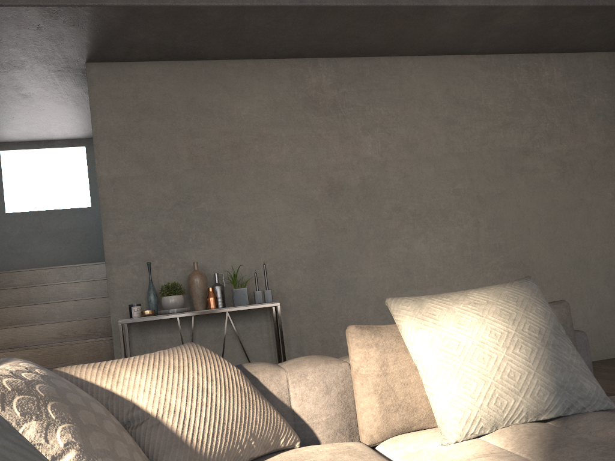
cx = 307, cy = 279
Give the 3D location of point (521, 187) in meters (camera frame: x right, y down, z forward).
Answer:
(1.85, -0.79, 4.59)

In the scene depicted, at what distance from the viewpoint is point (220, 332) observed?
4000mm

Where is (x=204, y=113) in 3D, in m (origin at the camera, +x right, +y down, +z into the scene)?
(-0.80, -1.28, 4.10)

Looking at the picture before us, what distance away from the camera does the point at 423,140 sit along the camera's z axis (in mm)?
4438

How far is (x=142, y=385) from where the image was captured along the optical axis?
1278 millimetres

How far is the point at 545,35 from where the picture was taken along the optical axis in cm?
438

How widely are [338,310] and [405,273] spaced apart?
2.10 feet

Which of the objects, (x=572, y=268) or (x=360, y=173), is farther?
(x=572, y=268)

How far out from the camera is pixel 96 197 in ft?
18.0

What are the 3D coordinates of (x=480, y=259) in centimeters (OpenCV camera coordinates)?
(146, -17, 446)

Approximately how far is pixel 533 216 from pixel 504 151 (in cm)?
61

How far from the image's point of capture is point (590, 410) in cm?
147

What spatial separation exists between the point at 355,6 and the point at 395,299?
2734 mm

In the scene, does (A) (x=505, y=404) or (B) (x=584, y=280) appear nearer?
(A) (x=505, y=404)

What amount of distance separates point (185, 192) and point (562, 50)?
3.54m

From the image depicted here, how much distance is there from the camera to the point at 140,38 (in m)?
3.70

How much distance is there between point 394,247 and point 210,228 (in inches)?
58.2

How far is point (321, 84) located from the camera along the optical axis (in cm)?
430

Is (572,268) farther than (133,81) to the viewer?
Yes

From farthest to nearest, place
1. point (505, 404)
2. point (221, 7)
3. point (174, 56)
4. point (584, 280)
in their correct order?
point (584, 280) > point (174, 56) > point (221, 7) > point (505, 404)

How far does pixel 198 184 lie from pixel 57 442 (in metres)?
3.36

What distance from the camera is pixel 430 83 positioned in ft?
14.7

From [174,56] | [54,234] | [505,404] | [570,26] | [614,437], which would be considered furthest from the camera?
[54,234]
